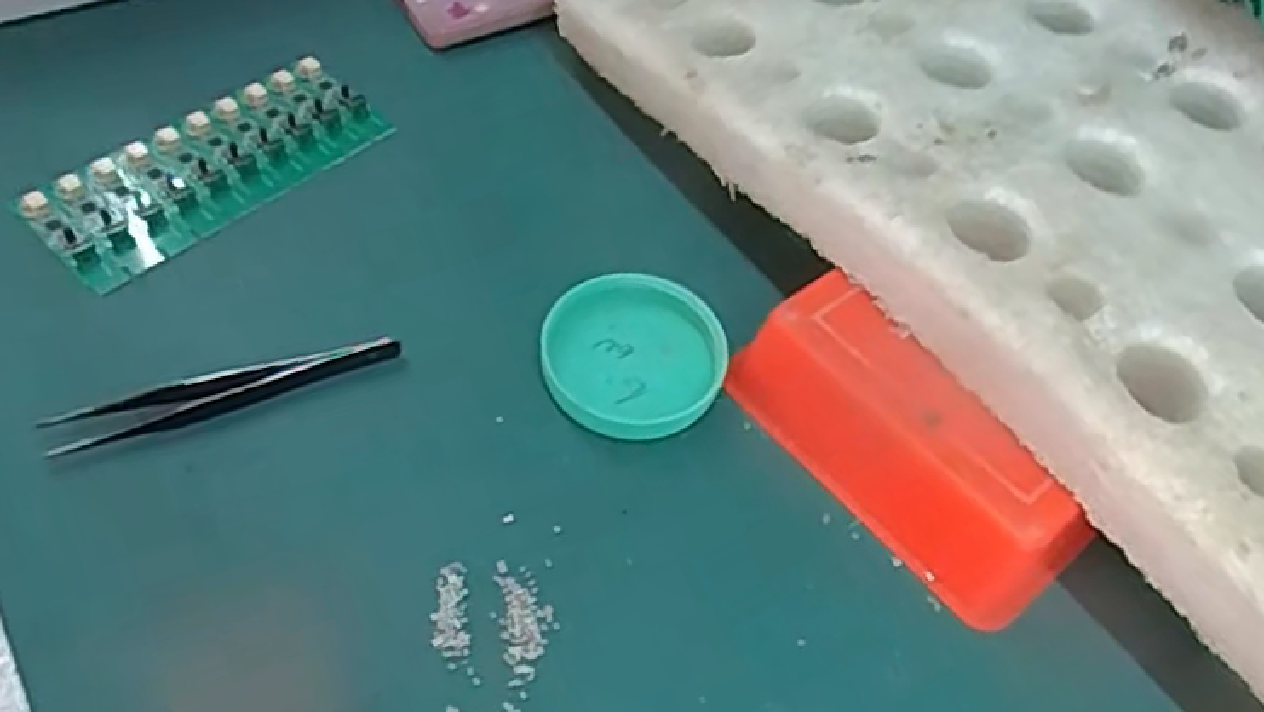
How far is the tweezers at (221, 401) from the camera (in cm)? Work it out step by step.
Opposite edges: (48, 452), (401, 350)
Real size across the line of sight ≈ 12.4 cm
Size in pixels = sqrt((401 - 48)^2 + (452 - 350)^2) = 367 px
Focal length ≈ 970 px
Distance = focal length * real size / size in pixels = 970 * 12.4 / 367 = 32.8 cm
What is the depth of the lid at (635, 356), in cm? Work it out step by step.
Opposite edges: (539, 356), (729, 356)
Real size across the line of sight ≈ 6.9 cm
Size in pixels = 729 - 539 = 190 px
Distance = focal length * real size / size in pixels = 970 * 6.9 / 190 = 35.2 cm
